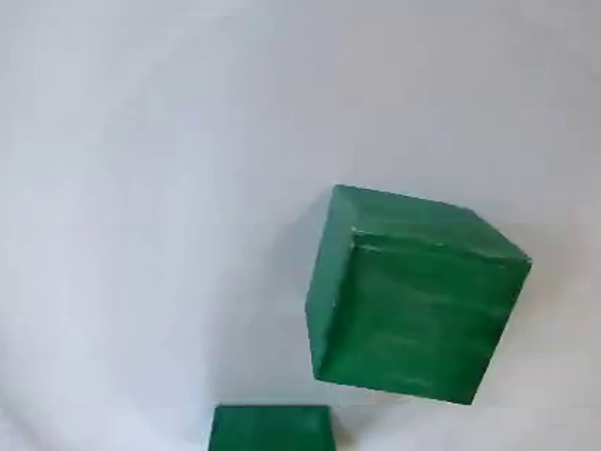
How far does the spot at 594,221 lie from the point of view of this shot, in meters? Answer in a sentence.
From the viewpoint of this photo, the spot at 594,221 is 0.089 m away.
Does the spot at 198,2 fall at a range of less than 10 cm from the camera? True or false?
True
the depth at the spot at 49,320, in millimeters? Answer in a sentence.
The distance between the lens and the spot at 49,320 is 78 mm.
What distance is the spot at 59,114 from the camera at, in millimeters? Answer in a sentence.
The distance between the lens and the spot at 59,114 is 70 mm.
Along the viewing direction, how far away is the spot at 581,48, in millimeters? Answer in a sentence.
The spot at 581,48 has a depth from the camera of 81 mm.
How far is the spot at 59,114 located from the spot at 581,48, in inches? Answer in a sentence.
The distance separating the spot at 59,114 and the spot at 581,48 is roughly 2.9 in.
